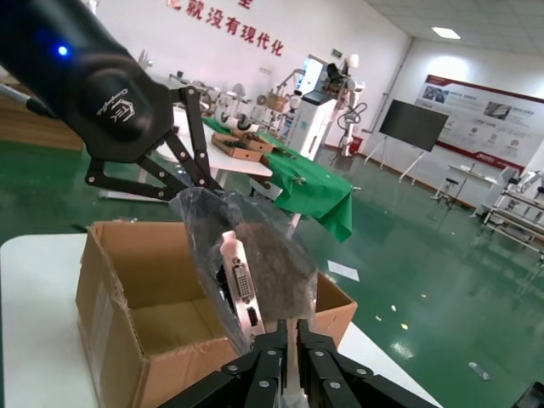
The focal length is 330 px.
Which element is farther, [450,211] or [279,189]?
[450,211]

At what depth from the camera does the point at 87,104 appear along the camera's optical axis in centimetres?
23.6

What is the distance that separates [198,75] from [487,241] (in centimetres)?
568.4

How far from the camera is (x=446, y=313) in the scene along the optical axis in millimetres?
2567

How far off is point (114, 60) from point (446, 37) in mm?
8188

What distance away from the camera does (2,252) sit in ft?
1.861

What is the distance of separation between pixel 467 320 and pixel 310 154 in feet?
6.472

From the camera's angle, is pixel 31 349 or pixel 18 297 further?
pixel 18 297

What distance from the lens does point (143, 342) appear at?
19.59 inches

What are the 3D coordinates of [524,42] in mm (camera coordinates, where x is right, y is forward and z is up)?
(4369, 5734, 2860)

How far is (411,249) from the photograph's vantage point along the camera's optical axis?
3.720 metres

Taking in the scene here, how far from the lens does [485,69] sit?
6254mm

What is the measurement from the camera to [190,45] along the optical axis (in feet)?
18.663

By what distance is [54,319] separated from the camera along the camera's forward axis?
18.88 inches

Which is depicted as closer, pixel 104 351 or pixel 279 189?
pixel 104 351

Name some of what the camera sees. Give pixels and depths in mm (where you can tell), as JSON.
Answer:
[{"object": "white port", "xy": [239, 279]}, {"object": "box", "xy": [111, 281], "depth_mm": 366}]

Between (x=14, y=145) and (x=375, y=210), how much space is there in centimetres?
411.2

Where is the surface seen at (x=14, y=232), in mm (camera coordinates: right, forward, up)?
(-1340, 1704, -136)
